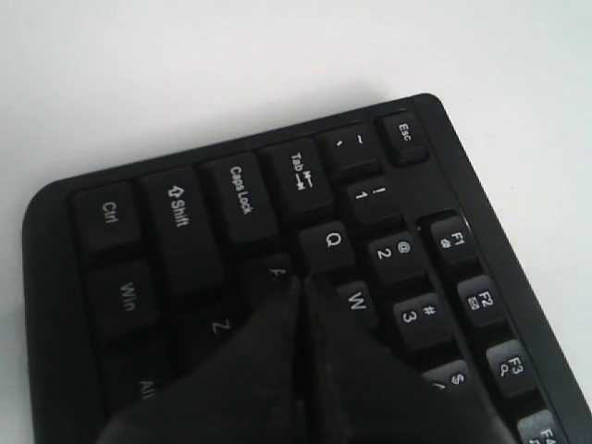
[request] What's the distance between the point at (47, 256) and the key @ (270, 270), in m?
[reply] Roughly 0.062 m.
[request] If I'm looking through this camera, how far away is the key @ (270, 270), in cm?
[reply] Looks like 13.0 cm.
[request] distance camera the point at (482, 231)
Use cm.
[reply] Approximately 14.3 cm.
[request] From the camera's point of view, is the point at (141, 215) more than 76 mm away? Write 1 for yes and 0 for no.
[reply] 1
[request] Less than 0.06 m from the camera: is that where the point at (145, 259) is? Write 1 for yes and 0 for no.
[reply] 0
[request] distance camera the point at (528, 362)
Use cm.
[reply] Its depth is about 12.9 cm.
